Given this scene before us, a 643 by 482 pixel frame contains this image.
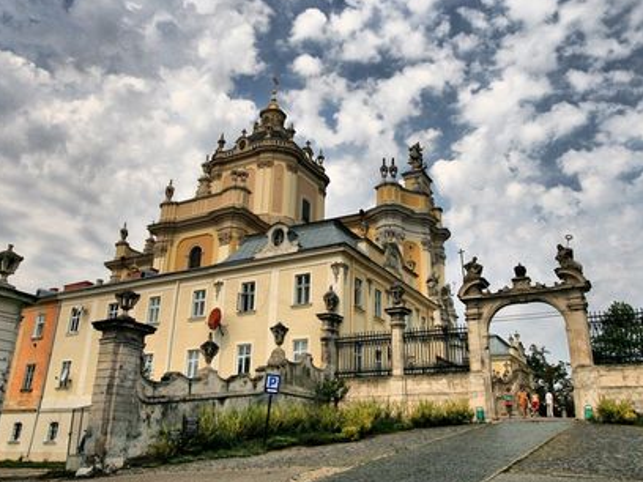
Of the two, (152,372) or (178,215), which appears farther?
(178,215)

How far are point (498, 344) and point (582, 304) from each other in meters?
39.9

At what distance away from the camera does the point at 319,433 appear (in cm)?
1618

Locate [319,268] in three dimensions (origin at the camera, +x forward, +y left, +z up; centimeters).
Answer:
(2893, 11, -139)

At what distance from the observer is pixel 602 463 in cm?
983

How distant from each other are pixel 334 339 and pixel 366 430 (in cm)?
640

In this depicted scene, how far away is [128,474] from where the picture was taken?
12.9 metres

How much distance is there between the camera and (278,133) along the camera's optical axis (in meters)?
46.0

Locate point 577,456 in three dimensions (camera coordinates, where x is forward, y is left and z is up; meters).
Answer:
(10.73, -4.84, -4.06)

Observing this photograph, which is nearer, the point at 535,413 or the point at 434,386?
the point at 434,386

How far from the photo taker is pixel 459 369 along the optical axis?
21038mm

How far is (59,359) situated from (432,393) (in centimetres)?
2535

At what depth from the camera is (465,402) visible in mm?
20309

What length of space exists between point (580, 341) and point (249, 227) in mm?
25127

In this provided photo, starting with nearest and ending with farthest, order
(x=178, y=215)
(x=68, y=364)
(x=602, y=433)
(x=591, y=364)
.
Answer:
(x=602, y=433) < (x=591, y=364) < (x=68, y=364) < (x=178, y=215)

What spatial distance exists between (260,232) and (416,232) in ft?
38.9

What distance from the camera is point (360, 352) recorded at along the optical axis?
909 inches

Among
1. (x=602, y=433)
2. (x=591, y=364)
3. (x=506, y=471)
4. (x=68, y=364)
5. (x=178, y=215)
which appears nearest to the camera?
(x=506, y=471)

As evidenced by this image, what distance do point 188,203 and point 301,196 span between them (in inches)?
342

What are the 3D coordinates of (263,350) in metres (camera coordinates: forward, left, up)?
(28.81, 2.87, -5.48)

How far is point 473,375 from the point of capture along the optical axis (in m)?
20.6

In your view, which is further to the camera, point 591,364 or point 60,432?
point 60,432

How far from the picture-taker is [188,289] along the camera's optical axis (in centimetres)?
3279
